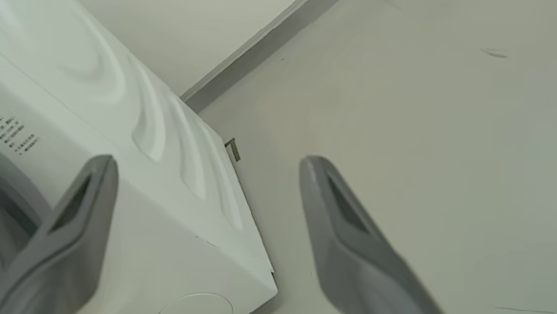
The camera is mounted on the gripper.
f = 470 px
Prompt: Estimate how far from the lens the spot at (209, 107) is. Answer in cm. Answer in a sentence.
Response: The depth of the spot at (209, 107) is 116.8 cm.

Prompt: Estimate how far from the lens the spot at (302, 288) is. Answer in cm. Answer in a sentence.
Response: The depth of the spot at (302, 288) is 66.9 cm.

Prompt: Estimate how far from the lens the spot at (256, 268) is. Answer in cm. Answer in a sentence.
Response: The depth of the spot at (256, 268) is 65.5 cm.

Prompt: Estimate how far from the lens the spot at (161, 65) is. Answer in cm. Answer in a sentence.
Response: The depth of the spot at (161, 65) is 102.7 cm.

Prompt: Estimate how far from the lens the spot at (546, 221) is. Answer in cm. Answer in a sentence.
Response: The depth of the spot at (546, 221) is 55.3 cm.

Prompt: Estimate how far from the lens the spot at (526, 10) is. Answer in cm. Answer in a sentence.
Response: The depth of the spot at (526, 10) is 76.6 cm.

